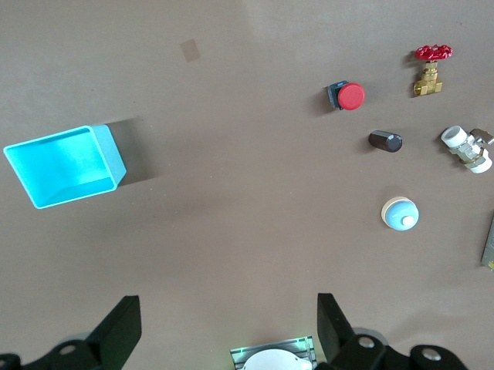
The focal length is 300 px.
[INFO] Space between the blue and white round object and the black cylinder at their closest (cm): 11.4
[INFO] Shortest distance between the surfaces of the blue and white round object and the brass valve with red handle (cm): 18.5
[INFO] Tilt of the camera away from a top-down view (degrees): 20
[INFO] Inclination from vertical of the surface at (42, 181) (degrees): 4
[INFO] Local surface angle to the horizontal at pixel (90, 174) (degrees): 2
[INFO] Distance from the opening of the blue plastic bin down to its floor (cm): 6.9
